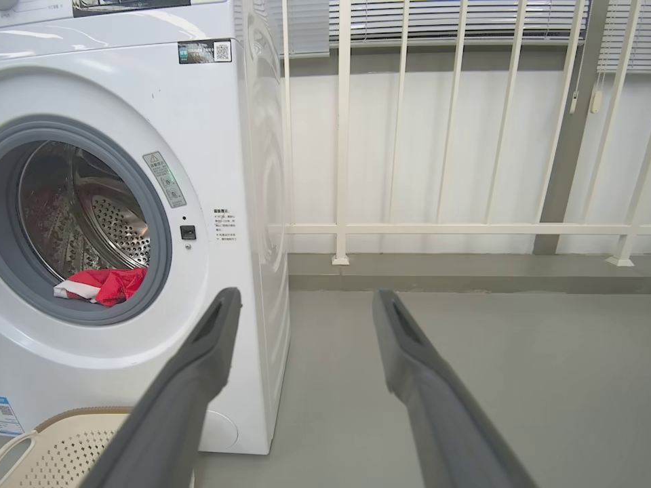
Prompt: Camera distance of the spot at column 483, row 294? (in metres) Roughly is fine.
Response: 1.35 metres

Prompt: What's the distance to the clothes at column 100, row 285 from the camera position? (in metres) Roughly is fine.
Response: 0.58 metres

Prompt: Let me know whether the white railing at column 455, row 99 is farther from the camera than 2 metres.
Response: no

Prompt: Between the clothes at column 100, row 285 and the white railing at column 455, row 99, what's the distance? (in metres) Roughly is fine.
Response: 1.29 metres

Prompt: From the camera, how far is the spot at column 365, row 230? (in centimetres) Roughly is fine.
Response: 147 centimetres

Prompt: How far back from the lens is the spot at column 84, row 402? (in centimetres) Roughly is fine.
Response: 57 centimetres

